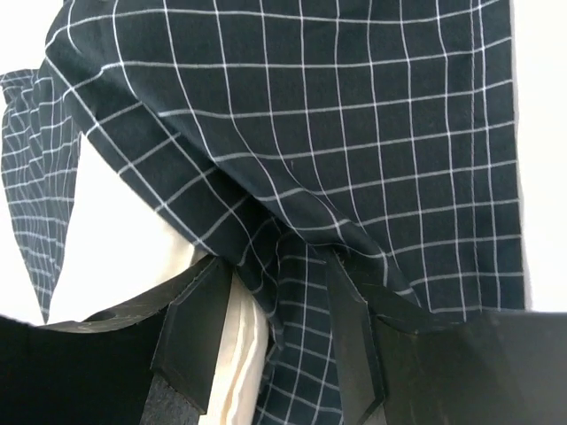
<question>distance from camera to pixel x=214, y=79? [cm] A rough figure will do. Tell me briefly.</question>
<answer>Maybe 13 centimetres.</answer>
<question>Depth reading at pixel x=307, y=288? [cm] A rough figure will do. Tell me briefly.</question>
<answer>I'd say 17 centimetres.</answer>
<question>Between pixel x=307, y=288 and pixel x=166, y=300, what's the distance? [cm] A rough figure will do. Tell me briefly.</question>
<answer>Around 9 centimetres, point to point.</answer>
